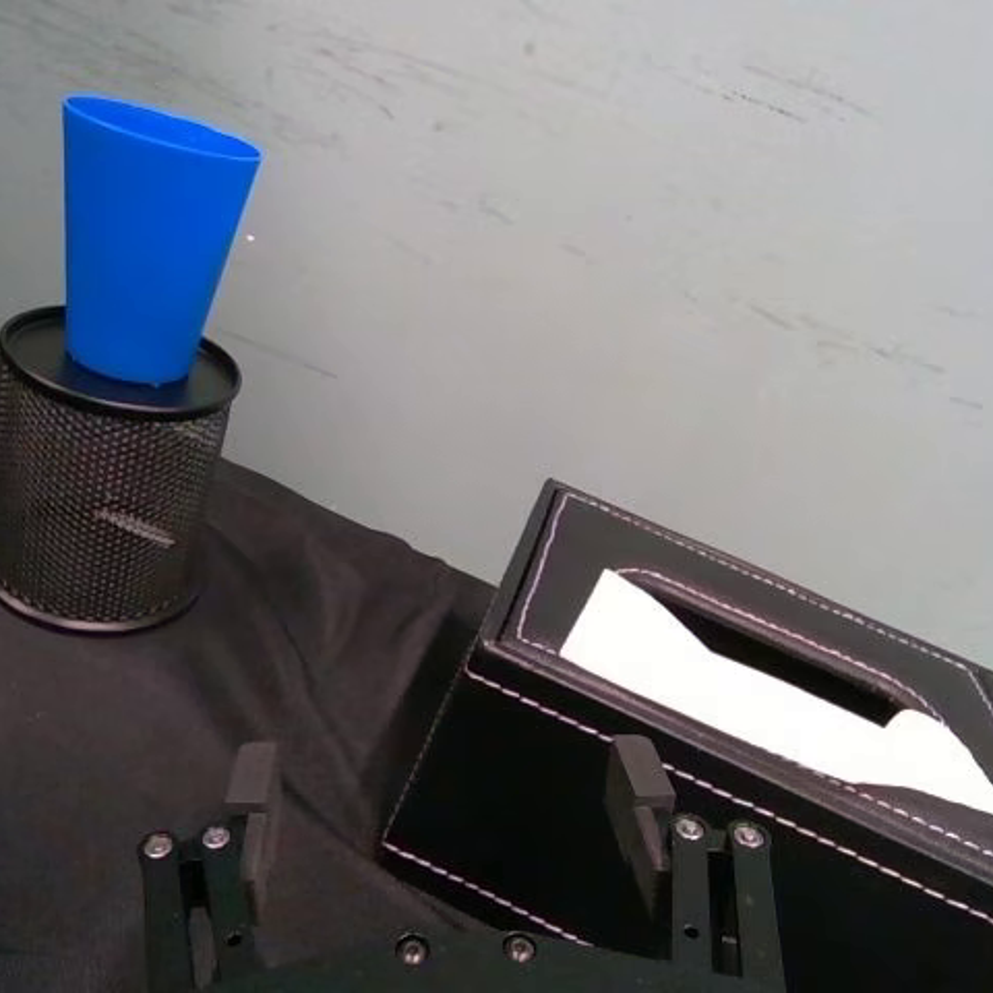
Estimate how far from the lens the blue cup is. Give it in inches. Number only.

9.4

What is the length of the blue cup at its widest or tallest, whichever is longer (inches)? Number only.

3.7

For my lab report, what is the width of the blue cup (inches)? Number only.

1.9

